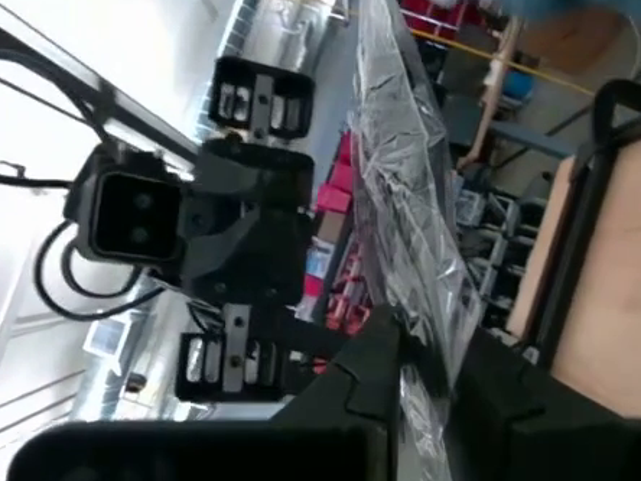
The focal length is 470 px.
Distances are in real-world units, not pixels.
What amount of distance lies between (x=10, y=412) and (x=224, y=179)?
407.8 cm

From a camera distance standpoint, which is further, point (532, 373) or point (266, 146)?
point (266, 146)

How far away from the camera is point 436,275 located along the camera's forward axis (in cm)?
8.2

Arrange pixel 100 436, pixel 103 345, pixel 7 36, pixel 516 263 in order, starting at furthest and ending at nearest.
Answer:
pixel 103 345
pixel 516 263
pixel 7 36
pixel 100 436

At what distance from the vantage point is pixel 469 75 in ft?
7.43

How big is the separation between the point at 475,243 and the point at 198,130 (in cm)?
252.7

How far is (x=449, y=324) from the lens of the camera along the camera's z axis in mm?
79

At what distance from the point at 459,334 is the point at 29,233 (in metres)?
3.61

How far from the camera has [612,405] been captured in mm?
419

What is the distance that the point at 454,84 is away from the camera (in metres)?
2.27

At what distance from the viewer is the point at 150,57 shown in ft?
10.93

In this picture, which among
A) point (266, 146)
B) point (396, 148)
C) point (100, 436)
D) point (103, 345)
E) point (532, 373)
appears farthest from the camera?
point (103, 345)

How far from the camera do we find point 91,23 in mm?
2736

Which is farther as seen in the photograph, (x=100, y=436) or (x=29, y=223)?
(x=29, y=223)

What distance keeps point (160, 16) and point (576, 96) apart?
2919 mm

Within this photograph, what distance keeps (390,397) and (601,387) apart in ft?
1.60

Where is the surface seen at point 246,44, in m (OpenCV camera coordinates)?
(-0.671, -1.798, 4.363)

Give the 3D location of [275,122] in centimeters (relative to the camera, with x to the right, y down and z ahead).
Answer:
(-2.6, -6.9, 27.6)

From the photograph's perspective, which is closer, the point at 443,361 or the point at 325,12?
the point at 443,361

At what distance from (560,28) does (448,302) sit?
11.739ft

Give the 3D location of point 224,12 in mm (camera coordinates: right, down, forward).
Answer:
(-801, -1926, 4035)

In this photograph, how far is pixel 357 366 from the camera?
0.238ft

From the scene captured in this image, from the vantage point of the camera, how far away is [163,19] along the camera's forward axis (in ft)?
10.89
